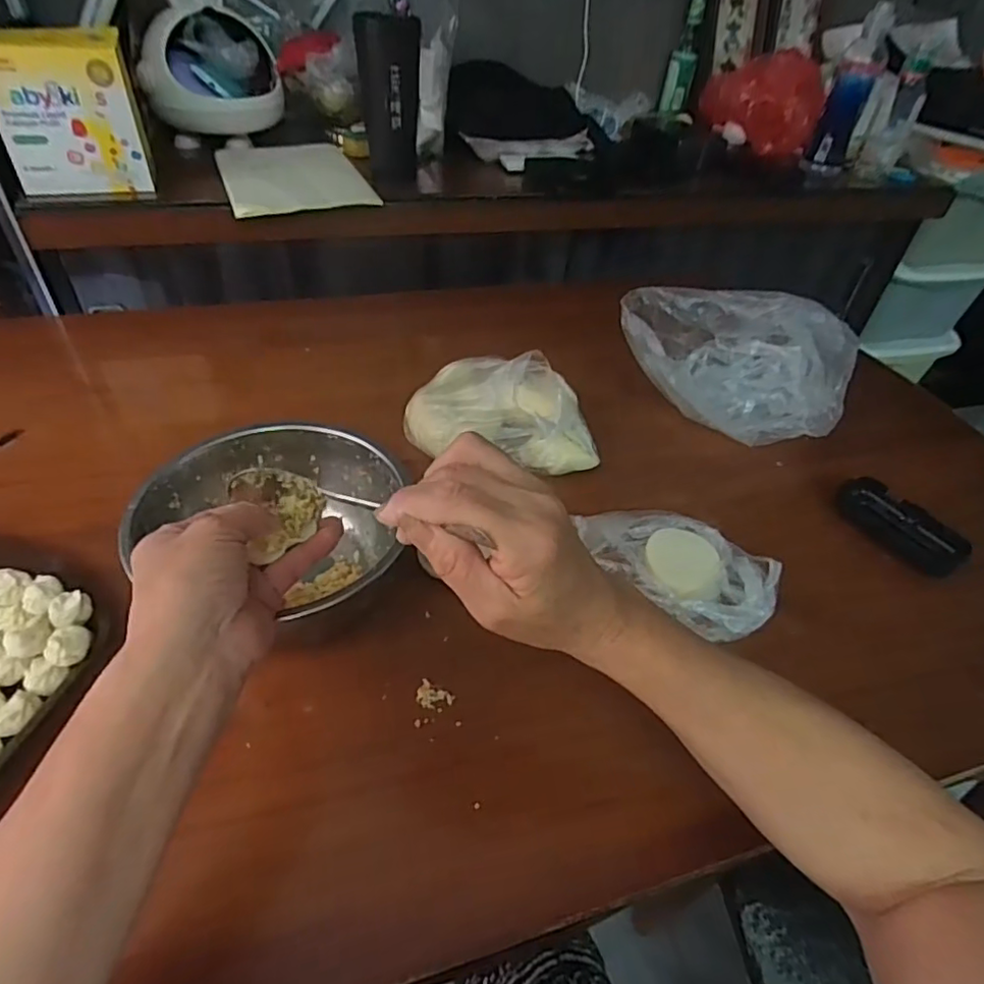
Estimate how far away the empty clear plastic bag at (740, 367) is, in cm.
62.7
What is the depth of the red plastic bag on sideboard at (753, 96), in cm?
107.7
